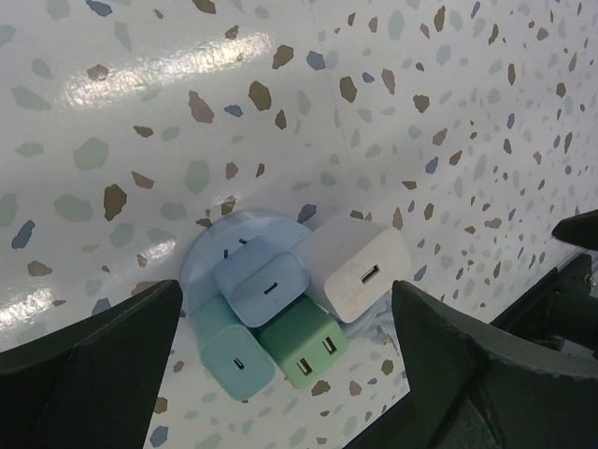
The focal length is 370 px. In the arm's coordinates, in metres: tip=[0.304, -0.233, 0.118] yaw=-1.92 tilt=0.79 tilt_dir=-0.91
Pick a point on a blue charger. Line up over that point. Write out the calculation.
Blue charger: at (231, 354)
Going straight down, the gripper lands at: (226, 244)
Error right in the image ≈ -0.012 m
Error up in the image ≈ -0.046 m
Image right, in the arm's axes = (cos(yaw), sin(yaw)) = (cos(-1.92), sin(-1.92)) = (-0.342, -0.940)
Image up, in the arm's axes = (-sin(yaw), cos(yaw)) = (0.940, -0.342)
Move = error right * image right + error up * image up = -0.012 * (-0.342, -0.940) + (-0.046) * (0.940, -0.342) = (-0.039, 0.027) m
Target = tip + move = (0.304, -0.233) + (-0.039, 0.027) = (0.265, -0.206) m
Length of the move = sqrt((-0.039)^2 + 0.027^2) = 0.047 m
Lined up before moving (within 0.02 m)? 0.047 >= 0.02, so no
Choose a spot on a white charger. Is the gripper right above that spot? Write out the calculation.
White charger: at (353, 257)
Going straight down, the gripper lands at: (226, 244)
Error right in the image ≈ 0.050 m
Error up in the image ≈ 0.000 m
Image right, in the arm's axes = (cos(yaw), sin(yaw)) = (cos(-1.92), sin(-1.92)) = (-0.342, -0.940)
Image up, in the arm's axes = (-sin(yaw), cos(yaw)) = (0.940, -0.342)
Move = error right * image right + error up * image up = 0.050 * (-0.342, -0.940) + 0.000 * (0.940, -0.342) = (-0.017, -0.047) m
Target = tip + move = (0.304, -0.233) + (-0.017, -0.047) = (0.287, -0.280) m
Length of the move = sqrt((-0.017)^2 + (-0.047)^2) = 0.050 m
Lined up (within 0.02 m)? 0.050 >= 0.02, so no
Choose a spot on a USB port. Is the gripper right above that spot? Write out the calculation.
USB port: at (329, 345)
Going straight down, the gripper lands at: (226, 244)
Error right in the image ≈ 0.043 m
Error up in the image ≈ -0.053 m
Image right, in the arm's axes = (cos(yaw), sin(yaw)) = (cos(-1.92), sin(-1.92)) = (-0.342, -0.940)
Image up, in the arm's axes = (-sin(yaw), cos(yaw)) = (0.940, -0.342)
Move = error right * image right + error up * image up = 0.043 * (-0.342, -0.940) + (-0.053) * (0.940, -0.342) = (-0.065, -0.022) m
Target = tip + move = (0.304, -0.233) + (-0.065, -0.022) = (0.239, -0.255) m
Length of the move = sqrt((-0.065)^2 + (-0.022)^2) = 0.069 m
Lined up (within 0.02 m)? 0.069 >= 0.02, so no
